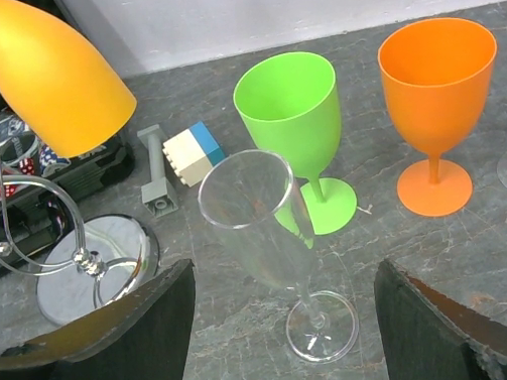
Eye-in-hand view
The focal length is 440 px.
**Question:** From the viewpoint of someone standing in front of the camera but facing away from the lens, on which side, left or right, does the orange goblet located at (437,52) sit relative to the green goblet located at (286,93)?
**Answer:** right

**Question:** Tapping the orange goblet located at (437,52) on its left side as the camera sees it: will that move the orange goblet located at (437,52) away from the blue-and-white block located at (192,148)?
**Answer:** yes

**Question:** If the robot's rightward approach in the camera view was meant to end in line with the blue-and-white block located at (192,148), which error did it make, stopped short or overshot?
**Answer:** overshot

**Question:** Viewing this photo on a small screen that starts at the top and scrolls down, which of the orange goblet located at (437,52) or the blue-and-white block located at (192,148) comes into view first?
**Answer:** the orange goblet

